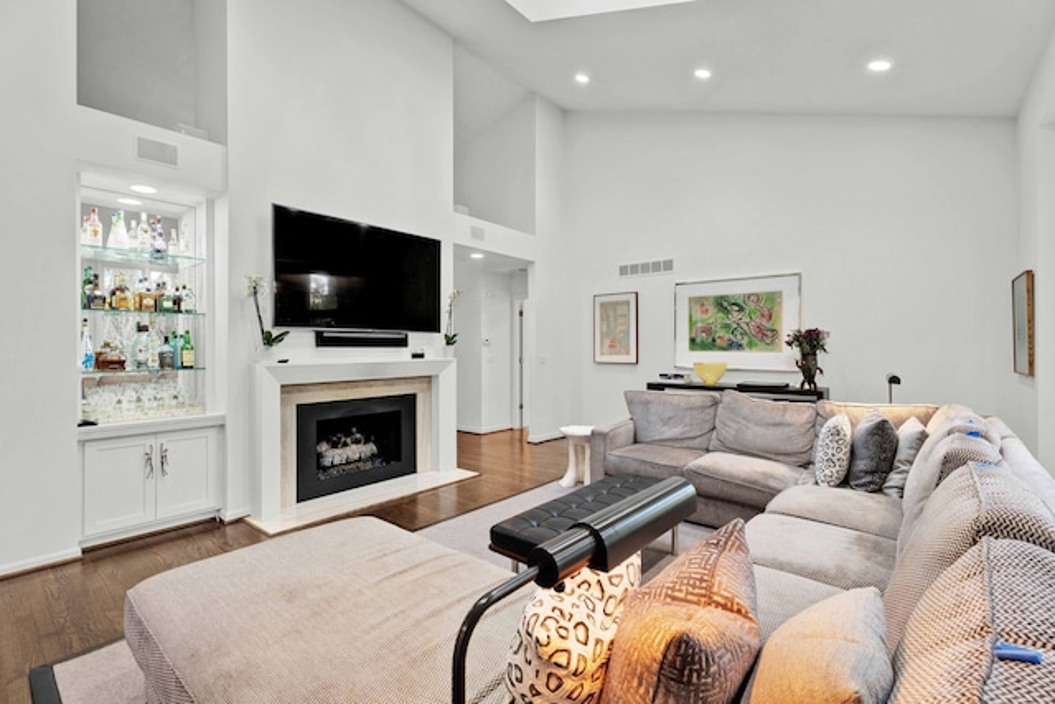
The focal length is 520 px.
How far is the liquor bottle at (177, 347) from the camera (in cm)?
364.6
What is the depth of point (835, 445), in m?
2.857
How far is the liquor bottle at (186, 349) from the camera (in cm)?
365.1
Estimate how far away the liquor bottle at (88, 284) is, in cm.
327.5
